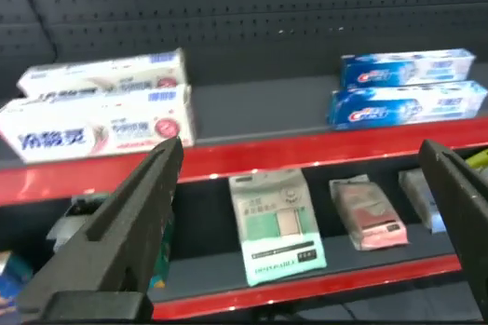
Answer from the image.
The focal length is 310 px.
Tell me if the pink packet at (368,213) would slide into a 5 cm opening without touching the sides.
No
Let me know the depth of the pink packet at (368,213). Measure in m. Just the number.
0.724
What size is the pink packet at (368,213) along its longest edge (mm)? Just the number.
196
